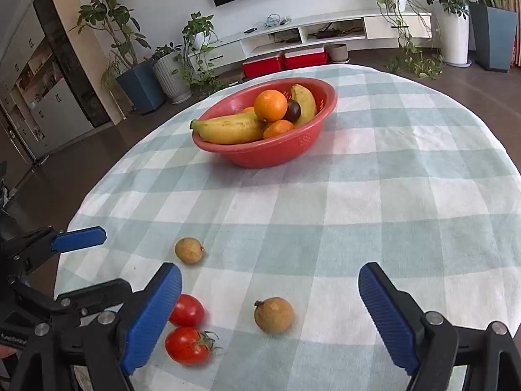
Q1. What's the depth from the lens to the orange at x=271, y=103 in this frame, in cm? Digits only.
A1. 27

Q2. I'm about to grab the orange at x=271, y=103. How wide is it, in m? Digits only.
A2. 0.04

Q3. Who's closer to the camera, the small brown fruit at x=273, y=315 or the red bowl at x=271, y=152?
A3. small brown fruit

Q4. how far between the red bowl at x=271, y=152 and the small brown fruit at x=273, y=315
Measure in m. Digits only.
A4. 0.17

